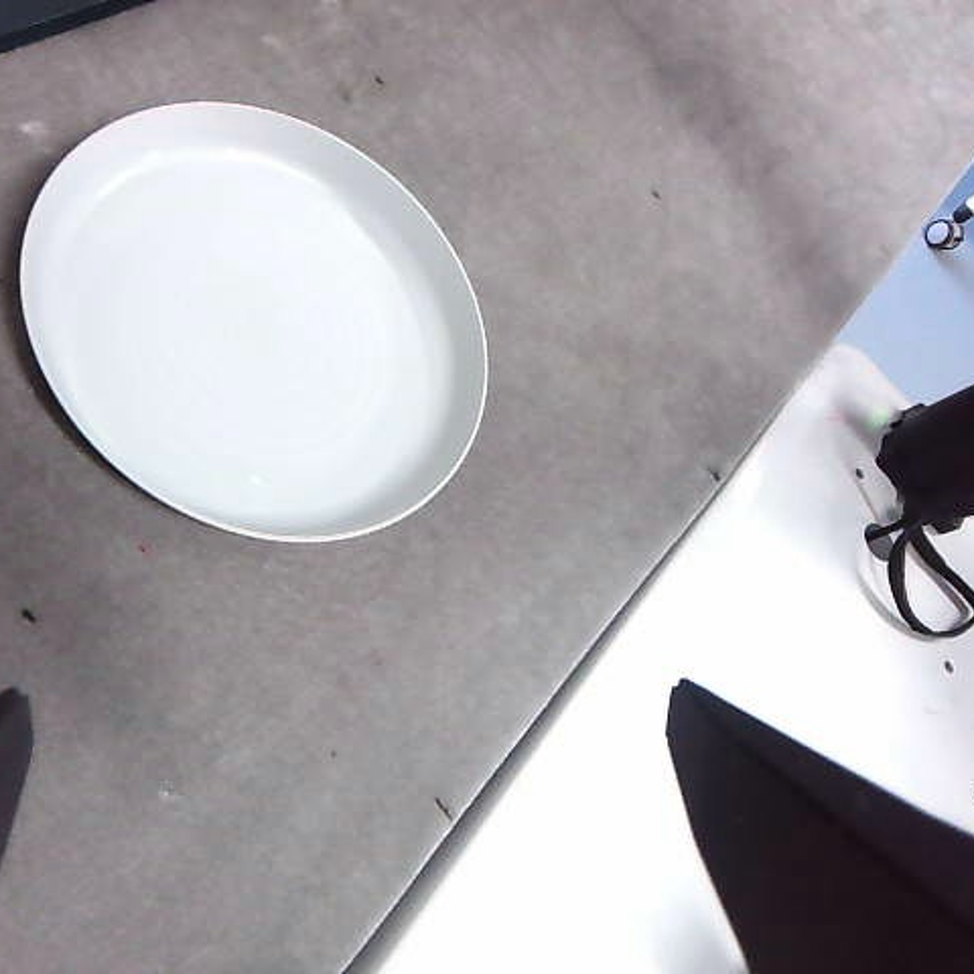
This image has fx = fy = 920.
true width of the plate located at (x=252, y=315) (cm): 18.6
